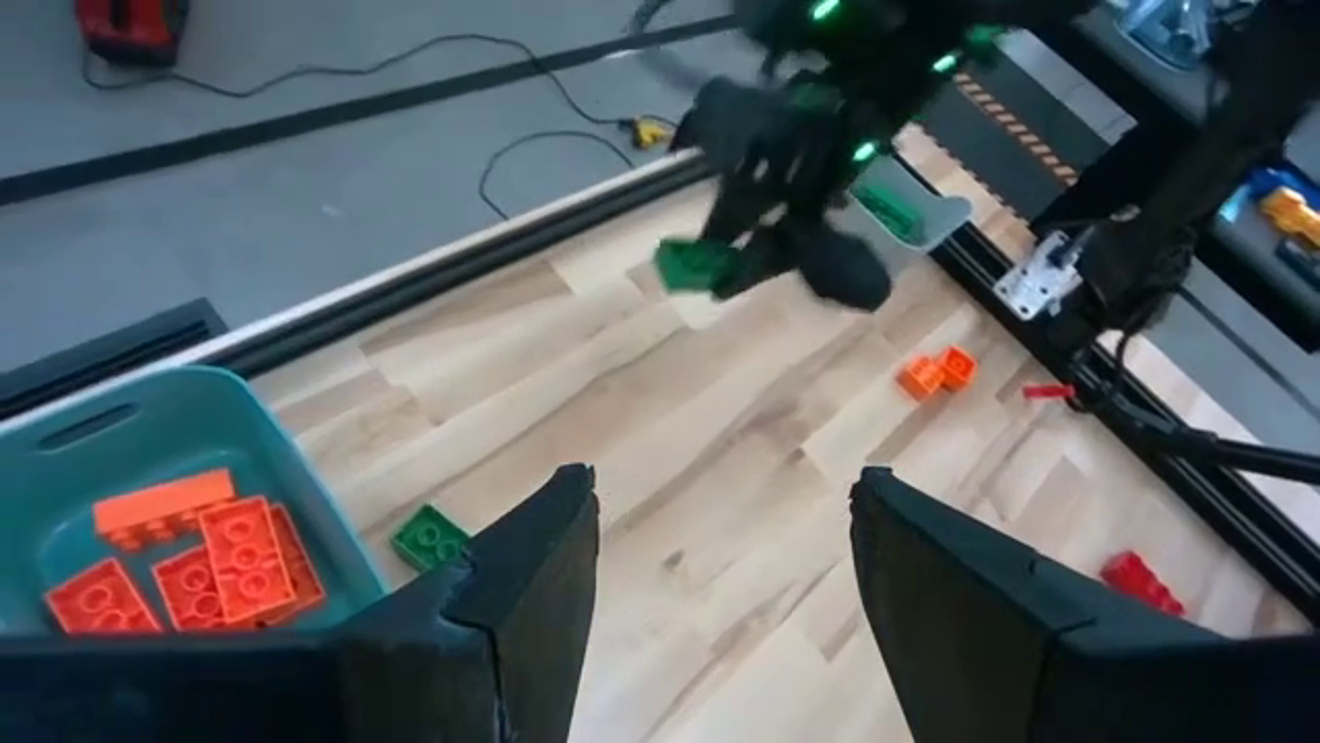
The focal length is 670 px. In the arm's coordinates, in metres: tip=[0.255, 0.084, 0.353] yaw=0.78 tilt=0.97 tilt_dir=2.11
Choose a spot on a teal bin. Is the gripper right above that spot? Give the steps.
Teal bin: pixel (180, 424)
Where the gripper would land: (485, 725)
Gap right in the image ≈ -0.204 m
Gap up in the image ≈ 0.147 m
Image right, in the arm's axes = (cos(yaw), sin(yaw)) = (cos(0.78), sin(0.78)) = (0.711, 0.703)
Image up, in the arm's axes = (-sin(yaw), cos(yaw)) = (-0.703, 0.711)
Move = gap right × image right + gap up × image up = -0.204 × (0.711, 0.703) + 0.147 × (-0.703, 0.711) = (-0.248, -0.039) m
Goal = tip + move = (0.255, 0.084) + (-0.248, -0.039) = (0.007, 0.045) m
Distance to move = √((-0.248)² + (-0.039)²) = 0.251 m
Lined up (within 0.02 m)? 0.251 ≥ 0.02, so no
